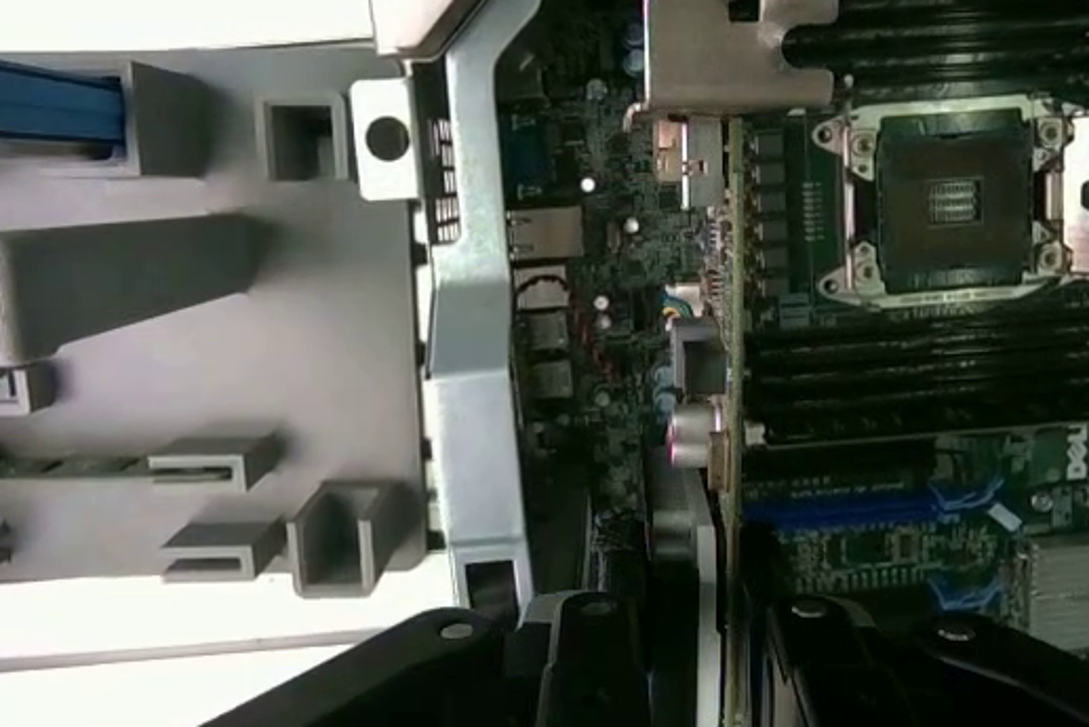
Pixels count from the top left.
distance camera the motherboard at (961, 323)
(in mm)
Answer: 314
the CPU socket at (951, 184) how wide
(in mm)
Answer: 80
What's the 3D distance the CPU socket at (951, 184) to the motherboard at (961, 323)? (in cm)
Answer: 5.3
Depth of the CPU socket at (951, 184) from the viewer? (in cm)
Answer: 30.6
